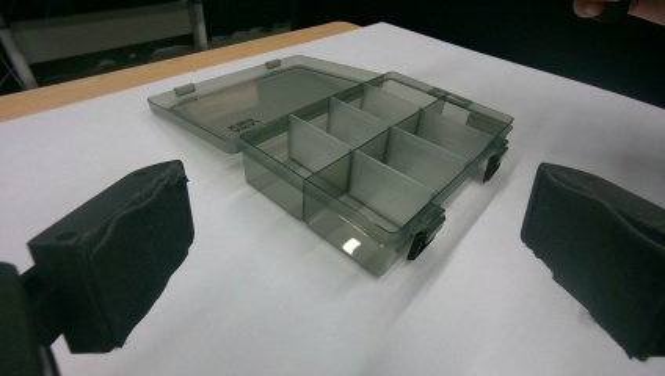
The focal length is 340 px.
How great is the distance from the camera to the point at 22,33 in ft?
4.11

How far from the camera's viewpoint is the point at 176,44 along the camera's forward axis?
1933 mm

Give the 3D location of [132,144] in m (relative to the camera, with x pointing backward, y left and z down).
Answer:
(-0.284, 0.168, -0.036)

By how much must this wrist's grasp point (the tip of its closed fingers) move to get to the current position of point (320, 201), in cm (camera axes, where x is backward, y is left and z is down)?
(-9.0, 1.7, 0.6)

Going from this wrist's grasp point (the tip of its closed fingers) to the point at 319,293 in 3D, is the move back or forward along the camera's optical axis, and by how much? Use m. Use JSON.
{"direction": "forward", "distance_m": 0.082}

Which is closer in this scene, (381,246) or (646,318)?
(646,318)

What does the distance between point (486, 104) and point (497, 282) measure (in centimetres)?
27.5

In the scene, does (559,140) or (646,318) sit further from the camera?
(559,140)

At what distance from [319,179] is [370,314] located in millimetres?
86

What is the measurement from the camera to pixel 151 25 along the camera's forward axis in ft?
5.17

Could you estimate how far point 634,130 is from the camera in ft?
1.30

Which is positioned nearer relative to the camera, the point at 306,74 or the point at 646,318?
the point at 646,318

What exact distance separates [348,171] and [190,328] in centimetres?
13.7

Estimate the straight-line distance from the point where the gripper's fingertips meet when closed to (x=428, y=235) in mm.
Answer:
103

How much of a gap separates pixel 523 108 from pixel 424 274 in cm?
31.1

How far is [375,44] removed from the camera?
54.6 centimetres

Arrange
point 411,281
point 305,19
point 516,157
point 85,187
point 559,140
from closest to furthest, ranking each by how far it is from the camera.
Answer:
point 411,281 < point 85,187 < point 516,157 < point 559,140 < point 305,19

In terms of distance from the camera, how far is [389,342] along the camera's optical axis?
0.577 feet

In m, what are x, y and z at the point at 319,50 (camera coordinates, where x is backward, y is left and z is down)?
(-0.501, 0.020, -0.203)

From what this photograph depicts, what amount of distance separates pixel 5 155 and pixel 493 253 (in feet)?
1.20

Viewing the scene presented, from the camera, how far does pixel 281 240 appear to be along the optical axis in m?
0.22

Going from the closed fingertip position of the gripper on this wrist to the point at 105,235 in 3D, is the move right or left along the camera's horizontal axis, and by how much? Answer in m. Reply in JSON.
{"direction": "left", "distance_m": 0.050}

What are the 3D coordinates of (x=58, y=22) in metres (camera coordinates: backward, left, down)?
(-1.331, 1.079, -0.653)

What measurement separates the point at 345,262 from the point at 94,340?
161 mm

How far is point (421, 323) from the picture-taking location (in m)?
0.19

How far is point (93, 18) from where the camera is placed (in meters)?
1.41

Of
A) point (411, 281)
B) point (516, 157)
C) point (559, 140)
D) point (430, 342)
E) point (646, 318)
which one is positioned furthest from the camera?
point (559, 140)
